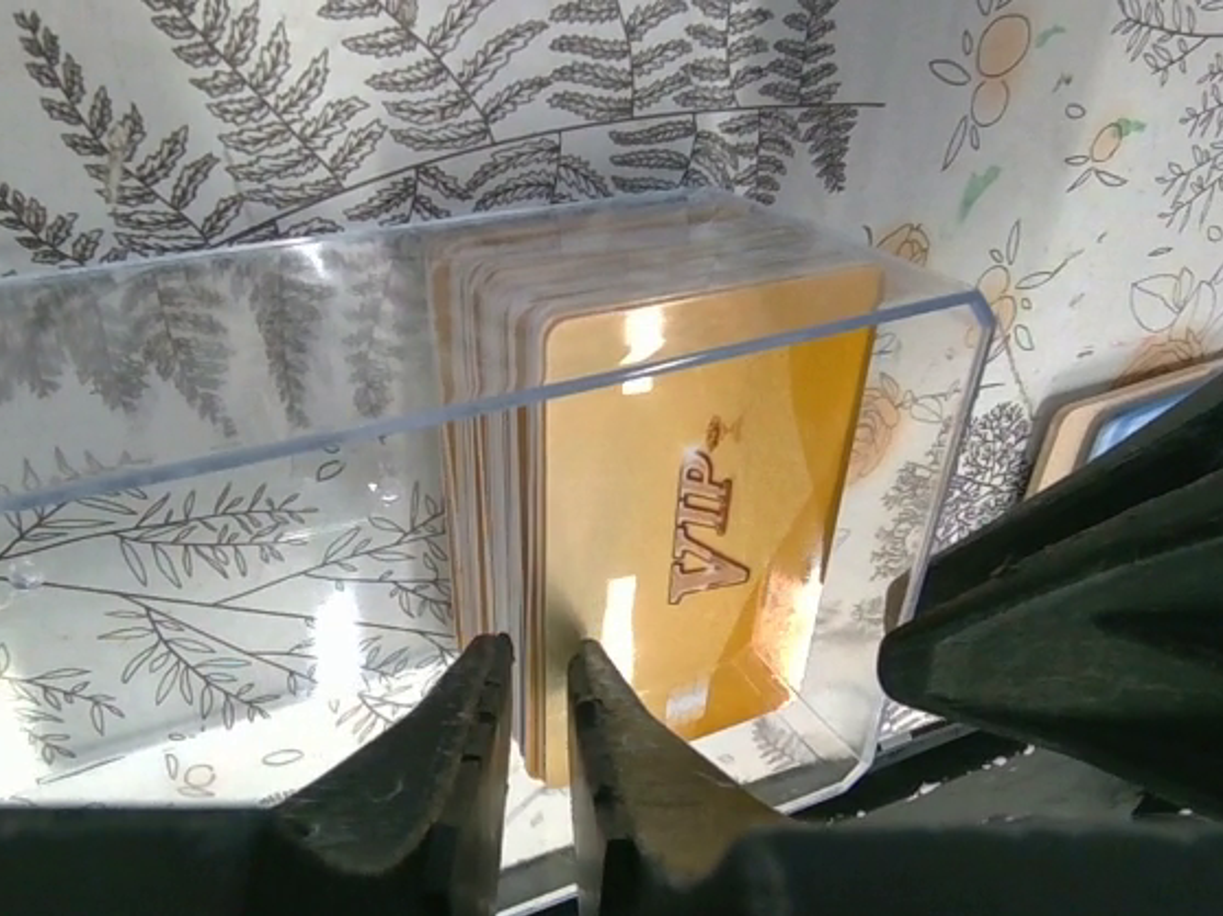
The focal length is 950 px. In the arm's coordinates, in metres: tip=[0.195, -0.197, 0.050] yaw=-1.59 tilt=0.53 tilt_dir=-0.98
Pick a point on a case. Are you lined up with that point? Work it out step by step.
Case: pixel (36, 516)
Spot straight below the gripper: (484, 583)
Offset right in the image ≈ -0.066 m
Offset up in the image ≈ 0.019 m
Image right, in the arm's axes = (cos(yaw), sin(yaw)) = (cos(-1.59), sin(-1.59)) = (-0.019, -1.000)
Image up, in the arm's axes = (-sin(yaw), cos(yaw)) = (1.000, -0.019)
Move = offset right × image right + offset up × image up = -0.066 × (-0.019, -1.000) + 0.019 × (1.000, -0.019) = (0.020, 0.066) m
Goal = tip + move = (0.195, -0.197) + (0.020, 0.066) = (0.215, -0.131) m
Length of the move = √(0.020² + 0.066²) = 0.069 m
Lined up (within 0.02 m)? 0.069 ≥ 0.02, so no
